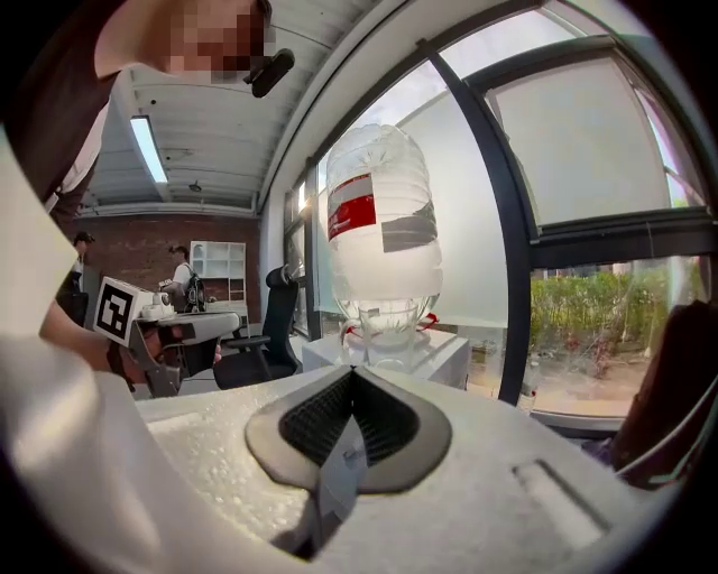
quick q: point (x=452, y=360) under 0.56 m from the cam? Return a boolean.
true
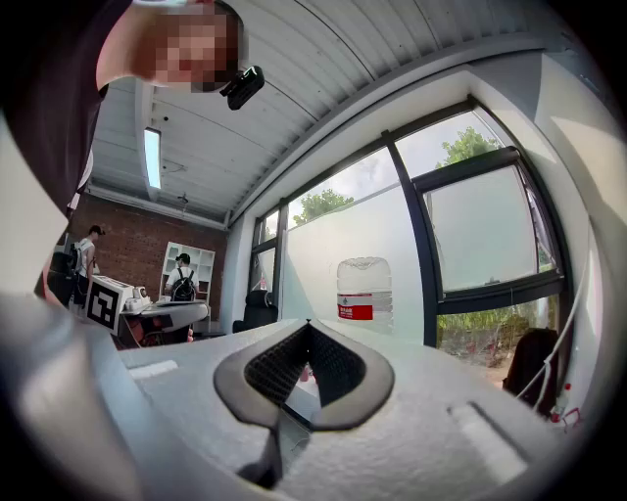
quick q: point (x=227, y=262) under 6 m from the cam? Return a boolean.
true
